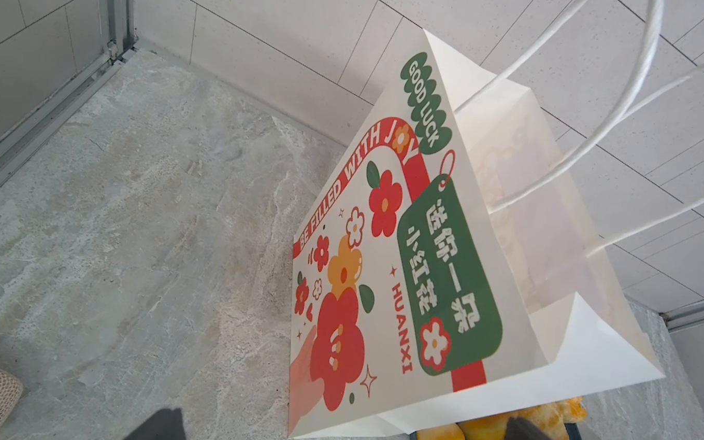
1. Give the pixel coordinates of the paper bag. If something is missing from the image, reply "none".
(402, 273)
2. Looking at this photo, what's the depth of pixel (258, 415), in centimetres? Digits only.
31.6
